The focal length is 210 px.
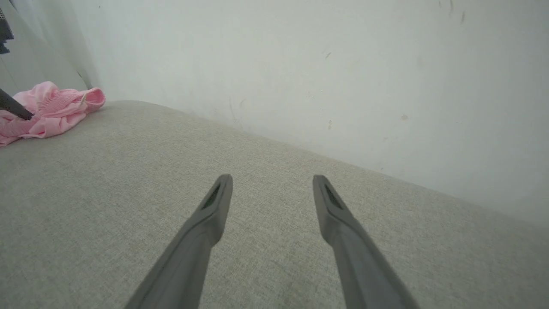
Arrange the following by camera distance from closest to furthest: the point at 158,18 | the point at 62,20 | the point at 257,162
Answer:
the point at 257,162 < the point at 158,18 < the point at 62,20

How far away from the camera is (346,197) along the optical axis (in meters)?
0.224

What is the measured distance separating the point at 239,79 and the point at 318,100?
200mm

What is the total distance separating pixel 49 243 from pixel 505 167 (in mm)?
558

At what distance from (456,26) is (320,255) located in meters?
0.347

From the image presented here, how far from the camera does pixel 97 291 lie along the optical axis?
127 mm

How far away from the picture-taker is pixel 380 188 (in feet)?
0.824

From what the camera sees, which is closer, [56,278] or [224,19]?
[56,278]

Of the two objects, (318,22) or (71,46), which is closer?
(318,22)

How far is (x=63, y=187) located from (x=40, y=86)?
272 millimetres

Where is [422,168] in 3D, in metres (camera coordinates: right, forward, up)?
(0.272, 0.381, -0.027)

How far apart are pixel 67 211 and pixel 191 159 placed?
0.124m

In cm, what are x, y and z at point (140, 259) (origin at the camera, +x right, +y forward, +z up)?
(-9.3, 14.6, -7.4)

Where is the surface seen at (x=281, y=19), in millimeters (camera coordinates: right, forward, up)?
(15, 390, 250)

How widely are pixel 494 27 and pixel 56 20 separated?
1413 millimetres

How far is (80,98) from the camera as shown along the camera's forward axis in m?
0.379

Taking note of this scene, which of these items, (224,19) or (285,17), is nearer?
(285,17)

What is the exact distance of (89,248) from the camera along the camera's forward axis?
15.1cm

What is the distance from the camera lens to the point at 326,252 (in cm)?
16.1

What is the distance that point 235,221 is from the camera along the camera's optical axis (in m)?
0.181

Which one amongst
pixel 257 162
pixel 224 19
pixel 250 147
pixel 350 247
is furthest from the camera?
pixel 224 19

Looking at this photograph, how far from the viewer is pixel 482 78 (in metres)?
0.283

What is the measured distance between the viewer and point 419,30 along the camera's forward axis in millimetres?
296
